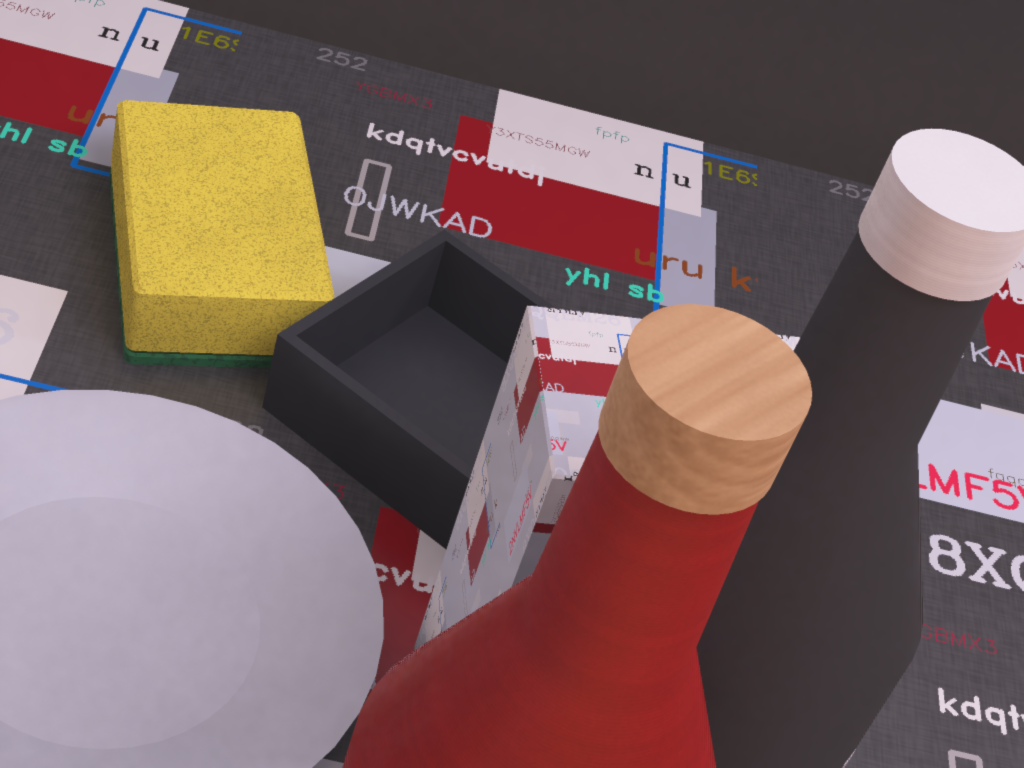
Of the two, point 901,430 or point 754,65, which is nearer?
point 901,430

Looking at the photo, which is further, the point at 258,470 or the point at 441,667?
the point at 258,470

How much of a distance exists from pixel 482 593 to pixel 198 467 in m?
0.15

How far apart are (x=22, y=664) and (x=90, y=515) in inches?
2.56

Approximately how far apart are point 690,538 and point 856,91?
711mm

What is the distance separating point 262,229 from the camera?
2.265ft

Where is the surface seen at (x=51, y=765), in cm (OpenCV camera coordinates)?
(-13.6, 11.2, 54.2)

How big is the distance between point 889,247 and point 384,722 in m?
0.13

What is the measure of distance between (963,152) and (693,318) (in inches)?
3.36

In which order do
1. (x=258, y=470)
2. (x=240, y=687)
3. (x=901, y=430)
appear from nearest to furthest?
(x=901, y=430), (x=240, y=687), (x=258, y=470)

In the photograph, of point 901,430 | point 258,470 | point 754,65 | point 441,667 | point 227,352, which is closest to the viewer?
point 441,667

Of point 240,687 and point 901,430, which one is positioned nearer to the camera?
point 901,430

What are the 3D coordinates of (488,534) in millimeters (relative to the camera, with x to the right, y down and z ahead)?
(-7, 43, 526)

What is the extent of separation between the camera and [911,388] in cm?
35.9

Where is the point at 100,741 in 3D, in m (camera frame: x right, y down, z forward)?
(-0.125, 0.108, 0.557)

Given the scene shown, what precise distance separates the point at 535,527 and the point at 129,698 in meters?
0.17

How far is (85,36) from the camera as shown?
0.81 m

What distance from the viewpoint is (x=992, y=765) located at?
640 millimetres

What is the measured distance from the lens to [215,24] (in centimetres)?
84.4

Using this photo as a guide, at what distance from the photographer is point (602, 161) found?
84.0cm

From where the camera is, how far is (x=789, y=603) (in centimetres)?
38.4

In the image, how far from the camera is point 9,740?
547mm

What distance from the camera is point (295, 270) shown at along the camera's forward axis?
67.8 cm
